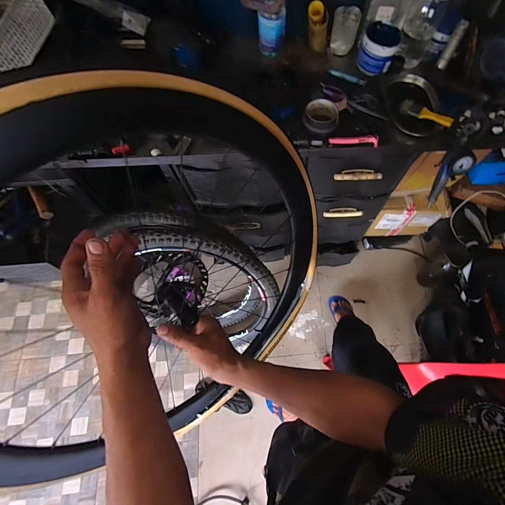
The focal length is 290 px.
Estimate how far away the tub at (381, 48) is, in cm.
80.8
